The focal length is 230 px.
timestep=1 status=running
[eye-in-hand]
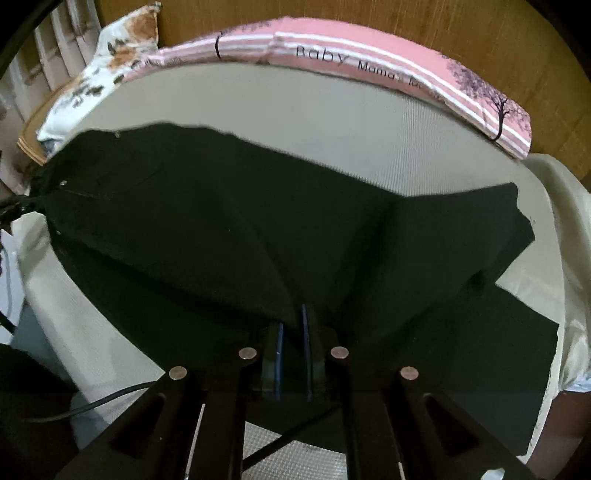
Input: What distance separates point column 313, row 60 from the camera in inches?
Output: 11.7 inches
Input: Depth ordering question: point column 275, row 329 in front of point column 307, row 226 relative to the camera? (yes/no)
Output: yes
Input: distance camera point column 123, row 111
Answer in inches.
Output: 12.4 inches
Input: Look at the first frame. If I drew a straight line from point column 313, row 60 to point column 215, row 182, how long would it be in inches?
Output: 12.3 inches
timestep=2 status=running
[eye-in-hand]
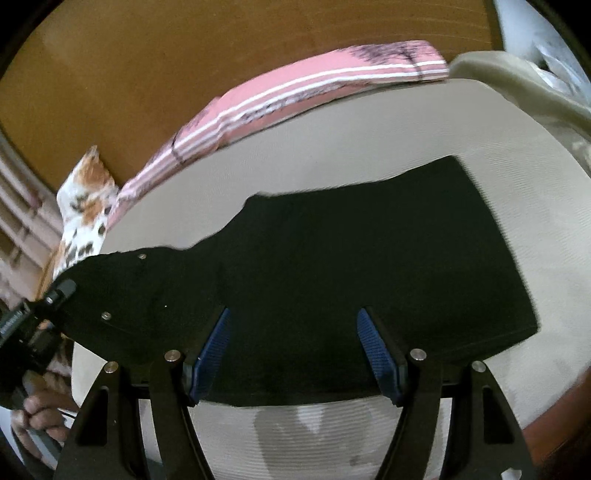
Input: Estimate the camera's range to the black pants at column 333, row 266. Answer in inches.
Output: 8.1 inches
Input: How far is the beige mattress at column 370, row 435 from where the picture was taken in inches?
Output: 4.6 inches
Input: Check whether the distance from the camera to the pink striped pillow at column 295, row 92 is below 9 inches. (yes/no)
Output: no
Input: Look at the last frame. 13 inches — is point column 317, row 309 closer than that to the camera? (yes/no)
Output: yes
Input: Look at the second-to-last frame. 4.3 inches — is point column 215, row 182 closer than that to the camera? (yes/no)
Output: no
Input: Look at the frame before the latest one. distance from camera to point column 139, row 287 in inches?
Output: 6.2 inches
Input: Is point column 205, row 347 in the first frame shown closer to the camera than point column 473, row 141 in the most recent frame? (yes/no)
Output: yes
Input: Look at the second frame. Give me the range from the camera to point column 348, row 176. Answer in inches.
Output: 10.5 inches
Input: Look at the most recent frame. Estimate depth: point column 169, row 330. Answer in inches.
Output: 8.9 inches
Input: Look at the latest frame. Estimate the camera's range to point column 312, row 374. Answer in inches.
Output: 6.3 inches
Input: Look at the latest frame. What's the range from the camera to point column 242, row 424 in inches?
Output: 6.1 inches
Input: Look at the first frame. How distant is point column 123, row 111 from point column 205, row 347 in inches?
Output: 19.9 inches
